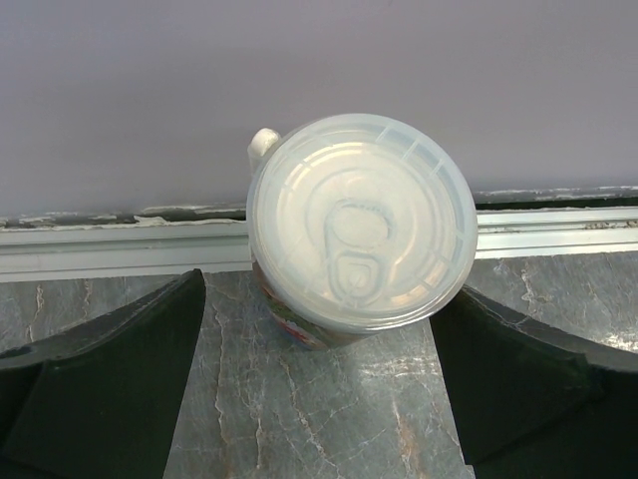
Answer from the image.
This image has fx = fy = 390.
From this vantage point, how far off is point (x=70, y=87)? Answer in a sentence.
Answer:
The distance between the lens and point (x=70, y=87) is 17.2 cm.
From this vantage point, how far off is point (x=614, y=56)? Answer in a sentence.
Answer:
The distance between the lens and point (x=614, y=56) is 18.8 cm.
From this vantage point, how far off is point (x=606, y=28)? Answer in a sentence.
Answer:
The distance between the lens and point (x=606, y=28) is 16.9 cm.
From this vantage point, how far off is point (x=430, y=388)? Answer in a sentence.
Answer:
The distance between the lens and point (x=430, y=388) is 23.3 cm.
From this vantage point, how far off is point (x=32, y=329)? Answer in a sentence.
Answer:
The distance between the lens and point (x=32, y=329) is 22.2 cm.
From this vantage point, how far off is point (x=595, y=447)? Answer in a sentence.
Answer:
The distance between the lens and point (x=595, y=447) is 6.4 cm.
